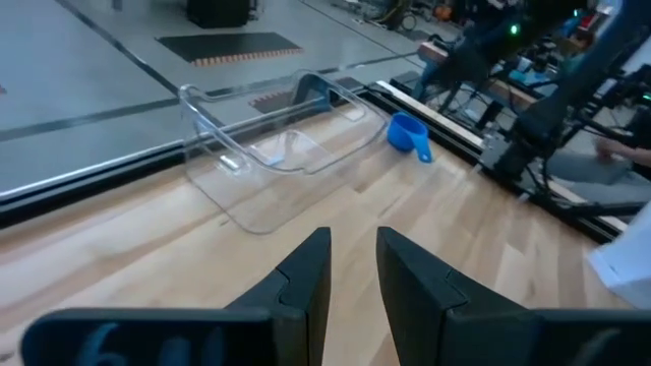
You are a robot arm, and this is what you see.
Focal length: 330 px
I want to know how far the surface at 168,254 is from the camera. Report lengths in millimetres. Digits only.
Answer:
323
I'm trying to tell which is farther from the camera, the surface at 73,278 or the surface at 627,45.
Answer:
surface at 627,45
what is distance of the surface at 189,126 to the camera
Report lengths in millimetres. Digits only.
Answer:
369
